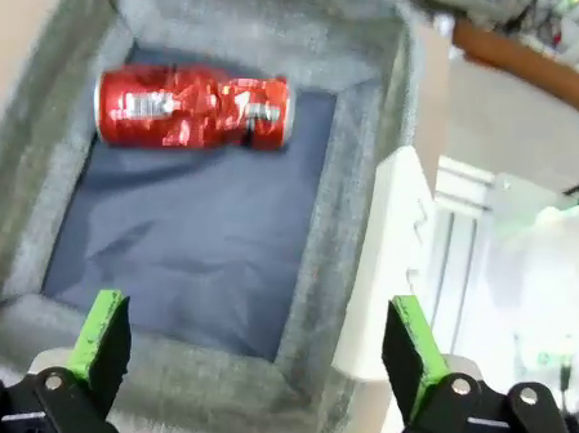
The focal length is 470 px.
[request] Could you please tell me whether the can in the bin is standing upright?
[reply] Actually, the can is lying on its side rather than standing upright.
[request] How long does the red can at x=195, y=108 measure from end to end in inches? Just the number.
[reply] 5.1
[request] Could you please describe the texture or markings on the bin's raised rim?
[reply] The rim has a mottled, streaky grey look.
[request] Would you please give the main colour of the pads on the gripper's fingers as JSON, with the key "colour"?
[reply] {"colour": "green"}
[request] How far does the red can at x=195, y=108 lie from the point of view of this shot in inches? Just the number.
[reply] 11.8
